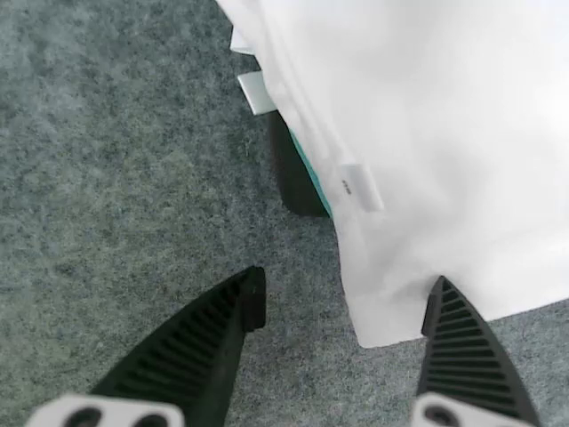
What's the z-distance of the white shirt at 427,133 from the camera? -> 121 millimetres.
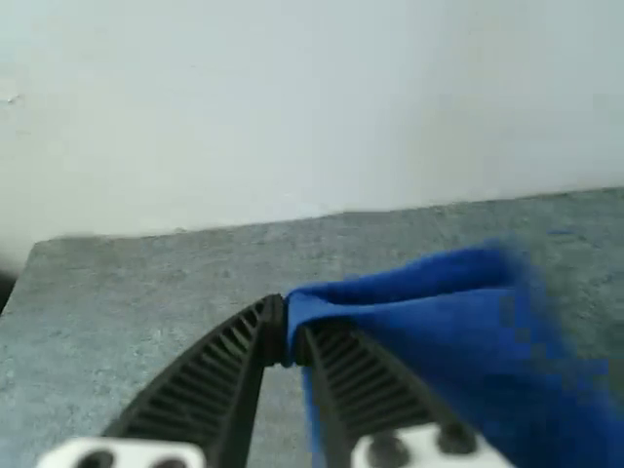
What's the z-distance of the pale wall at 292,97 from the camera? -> 336 millimetres.
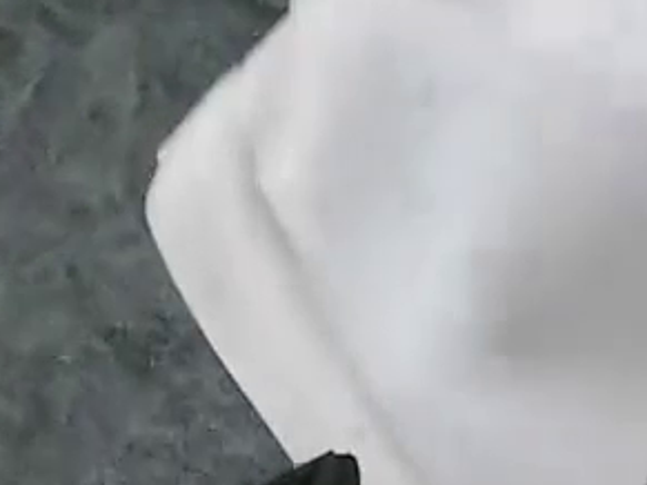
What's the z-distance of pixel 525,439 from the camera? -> 155 millimetres.
